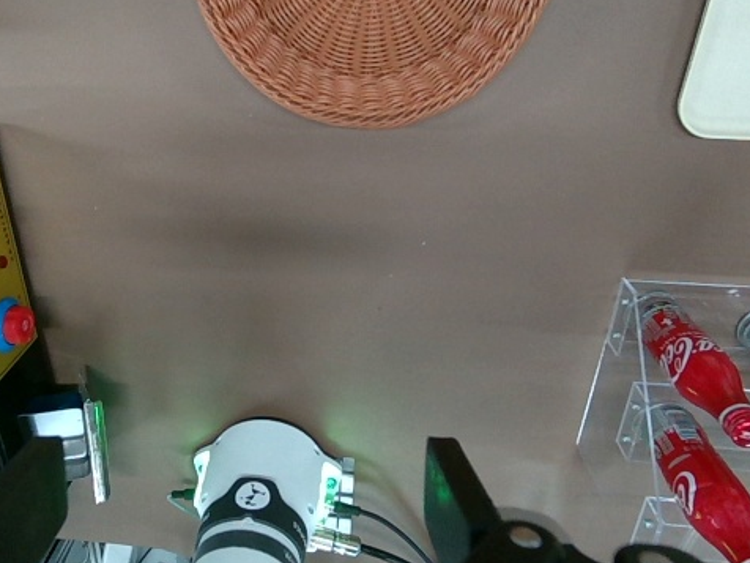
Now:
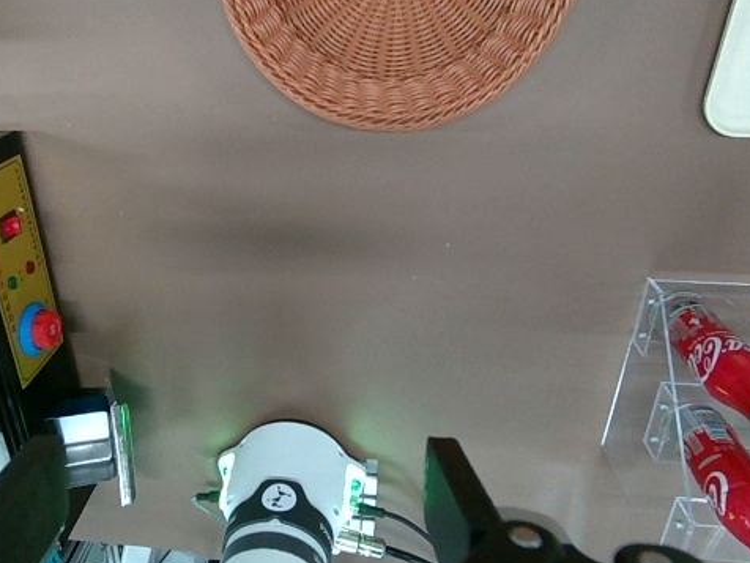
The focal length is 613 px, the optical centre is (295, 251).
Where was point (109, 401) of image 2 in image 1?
[82, 398]
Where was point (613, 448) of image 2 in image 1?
[587, 447]
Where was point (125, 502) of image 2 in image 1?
[99, 499]
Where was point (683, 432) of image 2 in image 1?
[653, 432]
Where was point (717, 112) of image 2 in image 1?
[691, 114]
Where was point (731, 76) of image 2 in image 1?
[705, 77]
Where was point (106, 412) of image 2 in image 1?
[80, 409]
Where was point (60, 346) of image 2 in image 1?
[34, 342]
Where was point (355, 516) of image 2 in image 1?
[331, 514]
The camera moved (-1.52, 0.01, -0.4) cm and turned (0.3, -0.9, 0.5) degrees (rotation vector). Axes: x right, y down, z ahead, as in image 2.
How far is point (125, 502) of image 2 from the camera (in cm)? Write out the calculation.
In image 1: (99, 499)
Lens distortion: small
With the camera's turn undone = (99, 499) rotated by (-0.3, 0.9, -0.5) degrees = (111, 503)
Parallax in x = 111 - 125 = -14 px
Pixels from centre = 111 - 295 = -184 px
Depth = (focal length * move right - pixels from centre * move ahead) / parallax = (613 * (-1.52) - (-184) * (-0.4)) / (-14) = (-931.76 - 73.6) / (-14) = -1005.36 / (-14) = 71.8 cm
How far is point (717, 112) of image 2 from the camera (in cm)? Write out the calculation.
In image 1: (691, 114)
Lens distortion: small
With the camera's turn undone = (691, 114) rotated by (-0.3, 0.9, -0.5) degrees = (703, 112)
Parallax in x = 703 - 717 = -14 px
Pixels from centre = 703 - 295 = 408 px
Depth = (focal length * move right - pixels from centre * move ahead) / parallax = (613 * (-1.52) - 408 * (-0.4)) / (-14) = (-931.76 - (-163.2)) / (-14) = -768.56 / (-14) = 54.9 cm
